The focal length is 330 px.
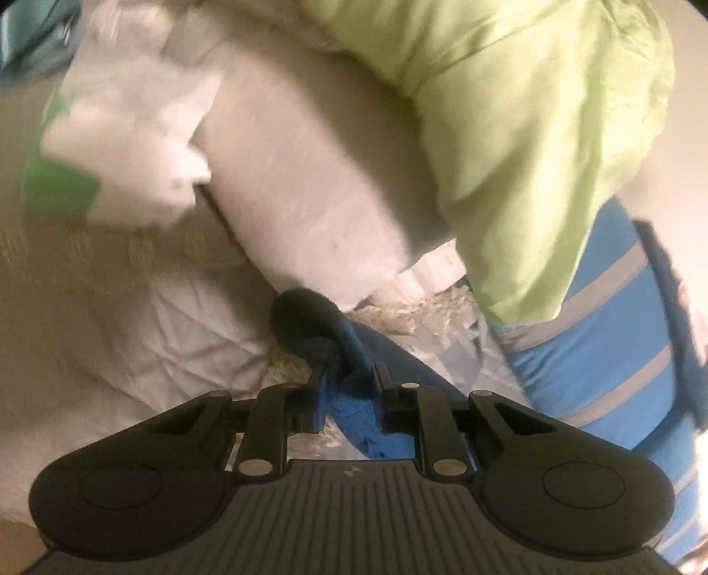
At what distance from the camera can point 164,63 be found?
0.129m

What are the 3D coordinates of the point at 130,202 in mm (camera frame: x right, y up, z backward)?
(-144, 61, -171)

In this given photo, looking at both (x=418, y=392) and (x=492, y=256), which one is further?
(x=492, y=256)

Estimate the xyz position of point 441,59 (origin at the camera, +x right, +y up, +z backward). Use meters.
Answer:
(0.032, 0.086, -0.093)

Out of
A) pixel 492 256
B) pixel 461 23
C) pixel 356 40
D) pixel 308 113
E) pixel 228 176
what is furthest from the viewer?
pixel 228 176

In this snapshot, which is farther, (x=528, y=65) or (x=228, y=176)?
(x=228, y=176)

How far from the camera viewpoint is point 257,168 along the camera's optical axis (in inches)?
7.69

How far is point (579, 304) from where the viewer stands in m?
0.409

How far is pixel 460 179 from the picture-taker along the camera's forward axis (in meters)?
0.131

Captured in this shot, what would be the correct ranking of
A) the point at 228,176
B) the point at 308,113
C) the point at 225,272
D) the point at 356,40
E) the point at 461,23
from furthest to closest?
the point at 225,272
the point at 228,176
the point at 308,113
the point at 356,40
the point at 461,23

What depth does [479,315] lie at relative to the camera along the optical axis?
0.467 metres

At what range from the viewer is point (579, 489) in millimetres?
46

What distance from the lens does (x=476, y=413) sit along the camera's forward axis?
0.081m

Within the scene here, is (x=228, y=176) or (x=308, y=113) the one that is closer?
(x=308, y=113)

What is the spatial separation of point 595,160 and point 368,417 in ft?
0.506

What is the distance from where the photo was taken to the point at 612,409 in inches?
16.33

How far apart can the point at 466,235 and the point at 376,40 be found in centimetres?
10.2

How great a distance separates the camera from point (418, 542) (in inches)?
1.67

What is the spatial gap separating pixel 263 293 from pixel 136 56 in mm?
218

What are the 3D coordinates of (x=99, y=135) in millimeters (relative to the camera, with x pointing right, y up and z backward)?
(-143, 91, -127)

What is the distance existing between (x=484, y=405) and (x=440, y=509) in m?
0.039

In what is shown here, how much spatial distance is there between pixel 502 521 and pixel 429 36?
14.1 cm

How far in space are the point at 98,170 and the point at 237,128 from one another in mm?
96
